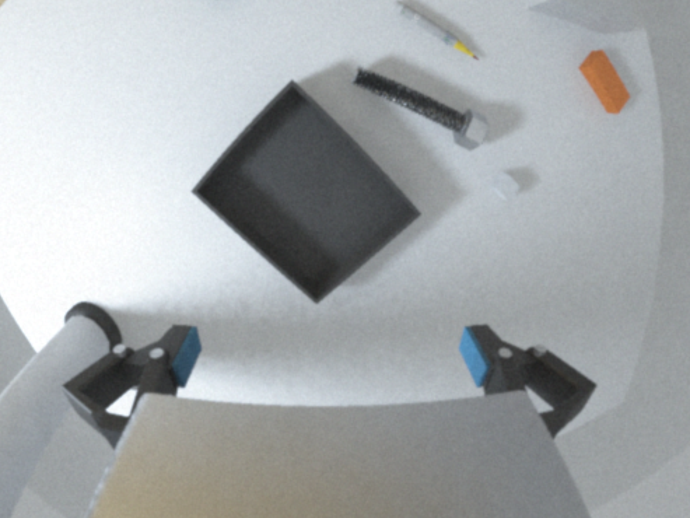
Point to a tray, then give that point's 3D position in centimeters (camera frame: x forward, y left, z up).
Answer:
(305, 195), at (31.4, 3.6, 5.9)

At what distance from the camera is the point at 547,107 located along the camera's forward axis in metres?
0.29

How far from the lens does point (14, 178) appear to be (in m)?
0.28

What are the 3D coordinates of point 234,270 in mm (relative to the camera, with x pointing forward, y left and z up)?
(345, 114, -13)

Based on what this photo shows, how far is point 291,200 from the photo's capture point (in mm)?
315

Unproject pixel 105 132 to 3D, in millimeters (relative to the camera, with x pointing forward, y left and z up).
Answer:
(275, 241, 130)

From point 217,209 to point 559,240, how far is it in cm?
36.7

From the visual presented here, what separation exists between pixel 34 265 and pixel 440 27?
549 millimetres

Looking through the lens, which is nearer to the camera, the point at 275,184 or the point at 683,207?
the point at 275,184

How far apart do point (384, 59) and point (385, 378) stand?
35.7cm

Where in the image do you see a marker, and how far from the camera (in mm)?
(430,27), 248 mm

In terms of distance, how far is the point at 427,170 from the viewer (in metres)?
0.31

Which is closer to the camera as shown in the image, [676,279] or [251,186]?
[251,186]

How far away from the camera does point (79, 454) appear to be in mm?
1636

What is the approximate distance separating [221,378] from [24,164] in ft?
1.23

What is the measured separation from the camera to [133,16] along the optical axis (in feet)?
0.75

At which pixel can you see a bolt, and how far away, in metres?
[462,125], 0.273 metres

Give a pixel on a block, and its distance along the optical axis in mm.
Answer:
[605, 81], 256 mm

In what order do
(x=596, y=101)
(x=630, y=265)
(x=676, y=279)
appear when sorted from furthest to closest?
(x=676, y=279)
(x=630, y=265)
(x=596, y=101)

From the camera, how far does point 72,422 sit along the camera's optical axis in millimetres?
1476

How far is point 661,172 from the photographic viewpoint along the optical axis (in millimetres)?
318
